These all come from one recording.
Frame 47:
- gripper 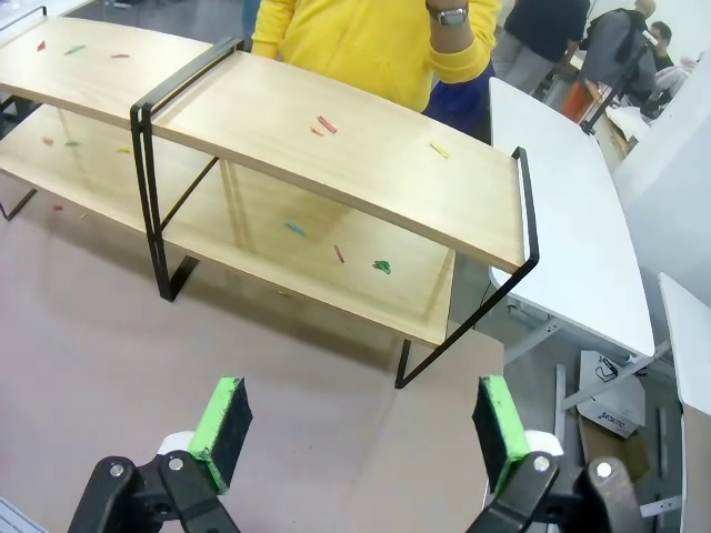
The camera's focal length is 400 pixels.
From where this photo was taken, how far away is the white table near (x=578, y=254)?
98.2cm
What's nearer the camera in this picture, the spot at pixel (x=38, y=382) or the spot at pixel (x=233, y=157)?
The spot at pixel (x=233, y=157)
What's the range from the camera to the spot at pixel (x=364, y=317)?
50.0cm
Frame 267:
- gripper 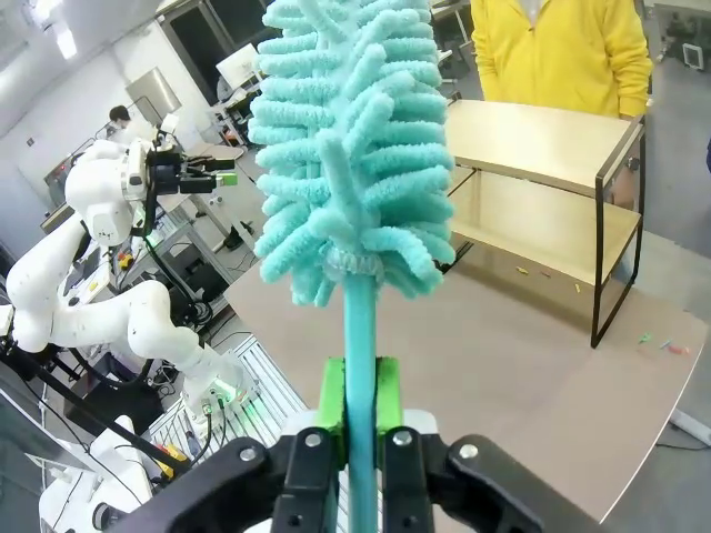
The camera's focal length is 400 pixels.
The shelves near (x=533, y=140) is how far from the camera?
55.2cm
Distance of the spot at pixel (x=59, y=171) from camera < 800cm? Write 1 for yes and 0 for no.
1
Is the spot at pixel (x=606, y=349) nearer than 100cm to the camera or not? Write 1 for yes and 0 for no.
1
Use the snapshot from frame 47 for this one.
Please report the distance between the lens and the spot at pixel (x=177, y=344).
56.8cm
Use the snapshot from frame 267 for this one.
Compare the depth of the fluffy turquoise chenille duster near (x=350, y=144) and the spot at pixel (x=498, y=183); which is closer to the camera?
The fluffy turquoise chenille duster near (x=350, y=144)
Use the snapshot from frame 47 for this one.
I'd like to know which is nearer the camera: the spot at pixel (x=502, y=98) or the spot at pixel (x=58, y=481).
The spot at pixel (x=58, y=481)
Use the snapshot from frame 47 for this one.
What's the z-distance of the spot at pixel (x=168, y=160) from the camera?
55.7cm
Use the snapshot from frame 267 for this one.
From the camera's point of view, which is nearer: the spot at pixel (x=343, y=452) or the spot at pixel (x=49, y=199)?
The spot at pixel (x=343, y=452)
